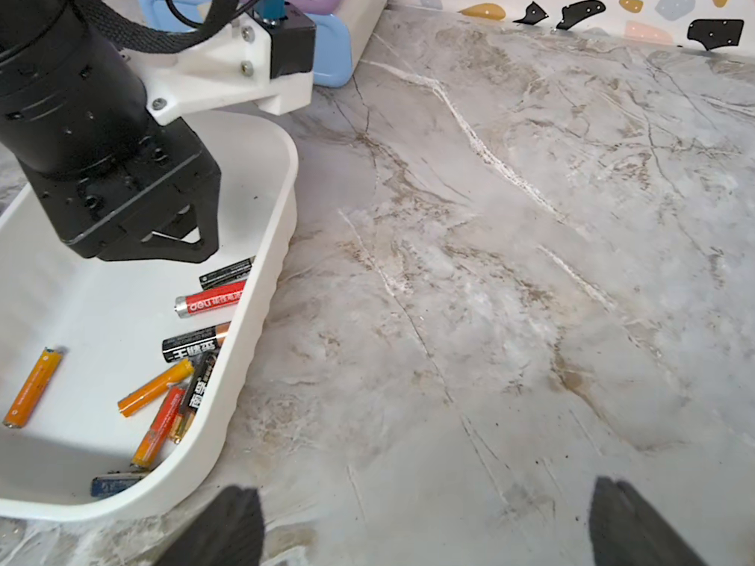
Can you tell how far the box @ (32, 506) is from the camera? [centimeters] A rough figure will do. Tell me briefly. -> Measured from the camera, the box @ (32, 506) is 21 cm away.
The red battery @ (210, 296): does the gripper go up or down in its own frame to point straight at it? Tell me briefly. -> Move the gripper down.
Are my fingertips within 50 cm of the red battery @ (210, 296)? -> yep
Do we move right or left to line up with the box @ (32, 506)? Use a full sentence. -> To reach the box @ (32, 506), the hand has to go left.
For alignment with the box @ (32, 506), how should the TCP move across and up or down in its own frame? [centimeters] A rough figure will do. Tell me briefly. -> Go 17 cm left and 11 cm down.
